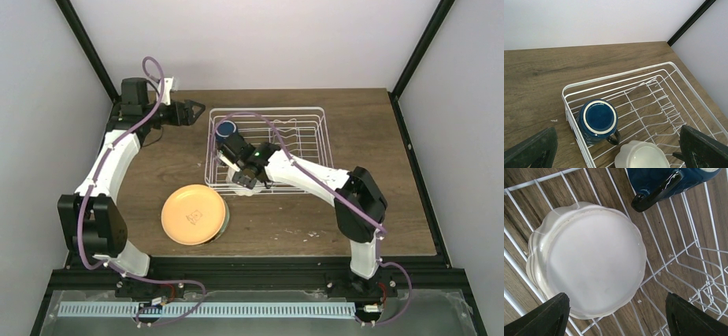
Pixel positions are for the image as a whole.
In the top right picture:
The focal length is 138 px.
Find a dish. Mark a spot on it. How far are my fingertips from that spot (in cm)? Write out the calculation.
Where the fingertips would meet: pixel (618, 135), depth ≈ 9.5 cm
Dish: pixel (642, 156), depth ≈ 31.3 cm
Forward = object depth - fingertip depth = 31.3 - 9.5 = 21.8 cm
Right of the fingertips ≈ 5.6 cm
Down from the fingertips ≈ 12.9 cm
Distance = sqrt(forward^2 + right^2 + down^2) = sqrt(21.8^2 + 5.6^2 + 12.9^2) = 25.9 cm
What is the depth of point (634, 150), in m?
0.31
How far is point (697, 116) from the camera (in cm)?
57.3
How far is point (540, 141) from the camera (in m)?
0.07
